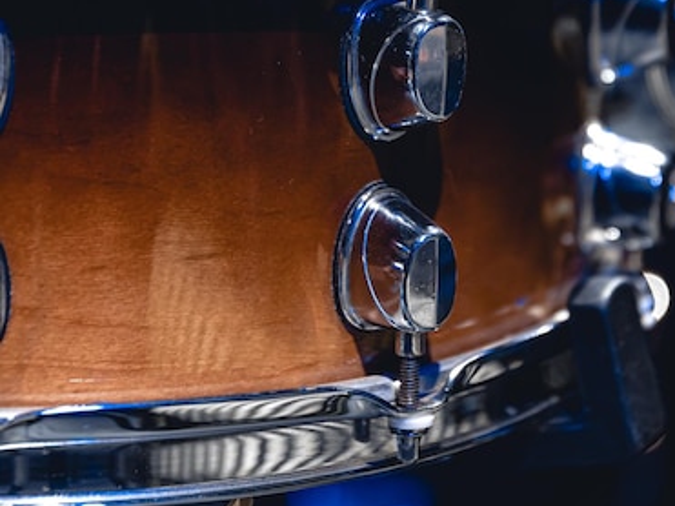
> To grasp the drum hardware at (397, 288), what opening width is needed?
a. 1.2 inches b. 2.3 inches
a. 1.2 inches
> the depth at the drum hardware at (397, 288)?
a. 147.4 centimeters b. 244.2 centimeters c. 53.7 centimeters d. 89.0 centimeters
c. 53.7 centimeters
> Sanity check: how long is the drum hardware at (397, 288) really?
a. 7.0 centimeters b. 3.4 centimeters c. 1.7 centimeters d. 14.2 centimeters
a. 7.0 centimeters
